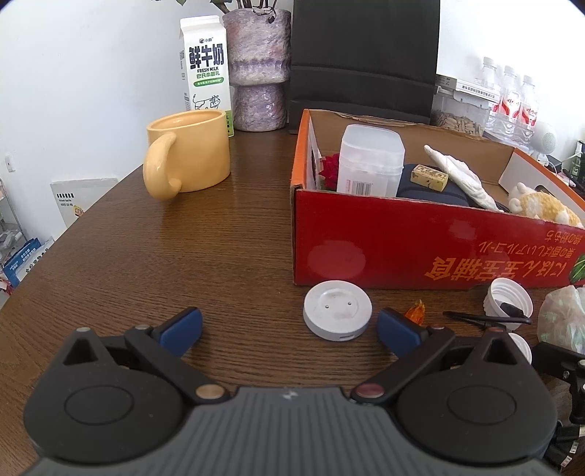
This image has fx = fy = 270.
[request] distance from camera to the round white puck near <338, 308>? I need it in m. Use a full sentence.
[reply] The distance between the lens and the round white puck near <338, 308> is 0.153 m.
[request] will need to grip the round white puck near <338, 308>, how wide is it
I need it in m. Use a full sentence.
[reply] From the image, the width of the round white puck near <338, 308> is estimated at 0.040 m.
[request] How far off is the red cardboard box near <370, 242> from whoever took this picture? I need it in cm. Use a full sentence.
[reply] The red cardboard box near <370, 242> lies at roughly 14.8 cm from the camera.
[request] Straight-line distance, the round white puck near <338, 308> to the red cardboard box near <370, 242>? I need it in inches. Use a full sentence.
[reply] Taking depth into account, the round white puck near <338, 308> and the red cardboard box near <370, 242> are 1.6 in apart.
